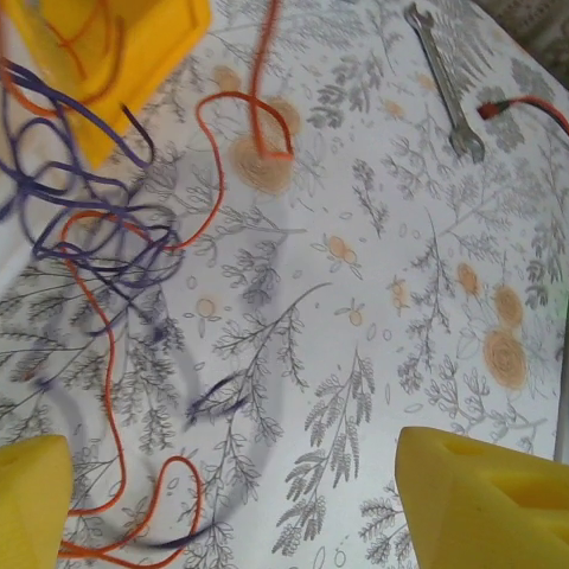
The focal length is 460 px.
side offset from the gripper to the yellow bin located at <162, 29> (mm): 30 to the left
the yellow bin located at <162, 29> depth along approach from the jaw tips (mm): 173
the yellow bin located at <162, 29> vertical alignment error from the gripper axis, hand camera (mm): 86 up
